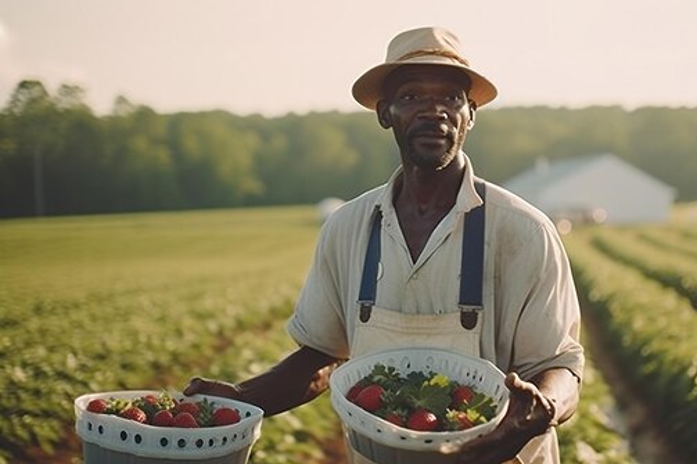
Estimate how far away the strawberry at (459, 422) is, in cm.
199.1
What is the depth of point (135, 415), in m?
2.260
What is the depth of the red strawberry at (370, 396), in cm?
211.5
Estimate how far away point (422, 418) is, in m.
2.014
